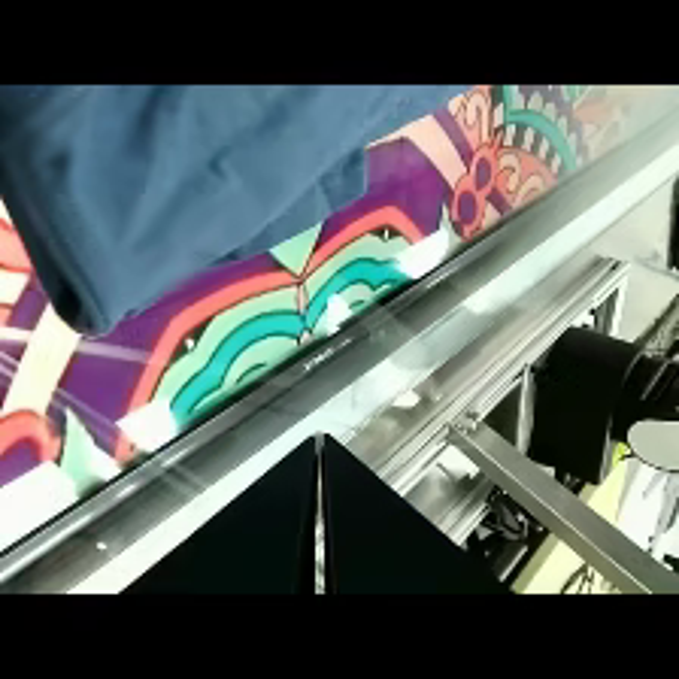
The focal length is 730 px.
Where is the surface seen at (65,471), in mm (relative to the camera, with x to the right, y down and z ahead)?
(-114, 54, 329)

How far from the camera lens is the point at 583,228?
2.269 feet

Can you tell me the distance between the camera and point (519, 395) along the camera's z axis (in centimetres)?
65.8

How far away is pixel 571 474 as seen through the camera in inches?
27.79

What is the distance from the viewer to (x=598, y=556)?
453mm

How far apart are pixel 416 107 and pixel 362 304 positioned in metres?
0.125

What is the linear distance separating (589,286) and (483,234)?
0.776ft

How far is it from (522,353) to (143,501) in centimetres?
40.4

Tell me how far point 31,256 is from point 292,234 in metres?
0.153

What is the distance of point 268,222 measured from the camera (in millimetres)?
356

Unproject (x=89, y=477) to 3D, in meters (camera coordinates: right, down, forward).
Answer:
(-0.106, 0.059, 0.340)

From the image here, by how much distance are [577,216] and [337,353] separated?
335mm

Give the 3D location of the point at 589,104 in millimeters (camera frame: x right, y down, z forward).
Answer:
(246, -223, 656)

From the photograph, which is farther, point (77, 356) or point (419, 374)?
point (419, 374)

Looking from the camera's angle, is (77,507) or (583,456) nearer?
(77,507)

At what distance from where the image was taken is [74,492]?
33.6 cm

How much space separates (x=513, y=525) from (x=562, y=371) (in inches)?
6.23

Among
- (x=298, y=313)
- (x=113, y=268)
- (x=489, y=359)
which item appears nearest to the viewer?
(x=113, y=268)

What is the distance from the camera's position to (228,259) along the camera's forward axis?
36.6 centimetres

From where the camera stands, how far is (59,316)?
29.9 cm

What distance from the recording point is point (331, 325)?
0.453 metres

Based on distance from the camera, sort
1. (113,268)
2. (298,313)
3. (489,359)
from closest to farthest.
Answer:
(113,268)
(298,313)
(489,359)

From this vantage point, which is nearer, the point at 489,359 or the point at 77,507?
the point at 77,507
